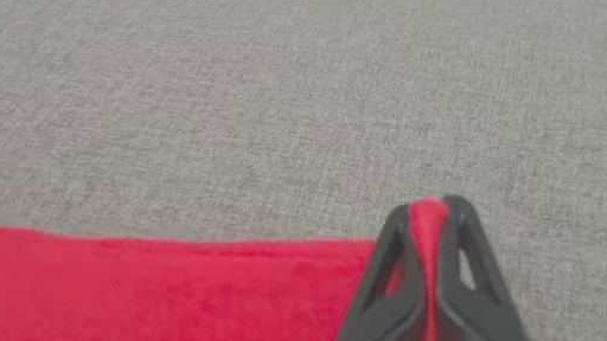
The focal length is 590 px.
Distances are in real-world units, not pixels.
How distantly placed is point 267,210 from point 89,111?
2.96 inches

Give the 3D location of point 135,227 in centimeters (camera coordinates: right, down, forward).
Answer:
(-4.3, 1.5, 16.6)

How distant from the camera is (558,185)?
0.145 meters

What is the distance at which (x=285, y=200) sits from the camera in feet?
0.532

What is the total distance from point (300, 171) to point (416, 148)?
1.30 inches

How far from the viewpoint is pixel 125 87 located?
8.11 inches

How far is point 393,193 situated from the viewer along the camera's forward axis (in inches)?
6.06

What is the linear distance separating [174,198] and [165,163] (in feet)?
0.047

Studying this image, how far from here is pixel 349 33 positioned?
19.8 centimetres

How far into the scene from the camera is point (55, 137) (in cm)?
19.7

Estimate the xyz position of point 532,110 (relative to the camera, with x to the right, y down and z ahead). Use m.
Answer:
(0.066, -0.018, 0.162)

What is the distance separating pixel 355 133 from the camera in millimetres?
171

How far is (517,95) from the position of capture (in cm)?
16.6

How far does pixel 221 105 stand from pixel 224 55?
0.080ft

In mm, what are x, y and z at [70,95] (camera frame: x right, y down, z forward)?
(-74, -24, 208)

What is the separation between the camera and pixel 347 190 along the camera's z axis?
0.159 m
